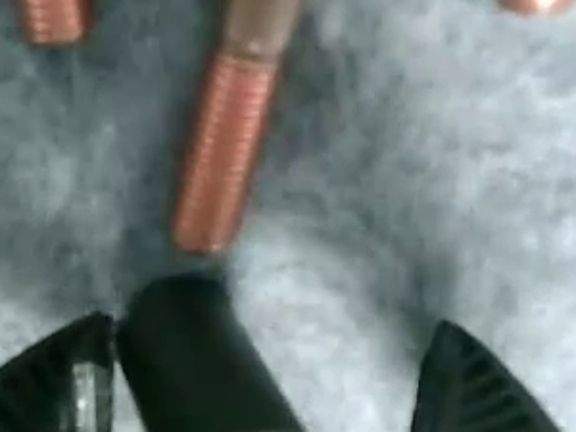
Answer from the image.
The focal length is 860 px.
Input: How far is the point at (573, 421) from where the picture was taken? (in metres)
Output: 0.13 metres
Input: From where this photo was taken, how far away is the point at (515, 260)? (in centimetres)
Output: 12 centimetres
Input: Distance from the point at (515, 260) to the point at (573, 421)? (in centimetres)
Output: 3 centimetres
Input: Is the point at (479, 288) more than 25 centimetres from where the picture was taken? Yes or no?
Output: no
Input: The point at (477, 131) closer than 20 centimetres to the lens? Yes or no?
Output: yes
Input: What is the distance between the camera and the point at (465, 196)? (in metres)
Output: 0.12 metres
